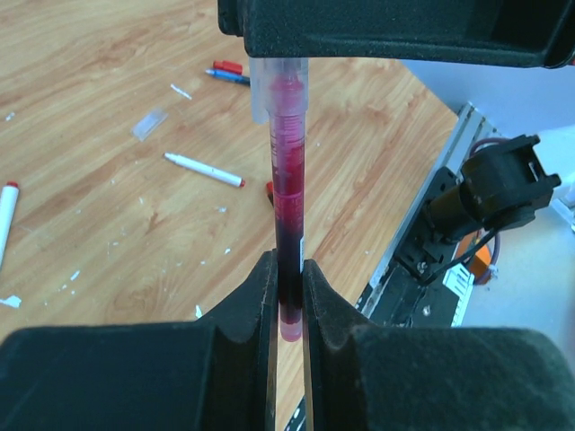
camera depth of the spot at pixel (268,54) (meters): 0.072
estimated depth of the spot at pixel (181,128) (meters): 0.365
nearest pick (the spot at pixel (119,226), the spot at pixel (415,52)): spot at pixel (415,52)
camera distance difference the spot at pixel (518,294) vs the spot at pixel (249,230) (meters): 0.142
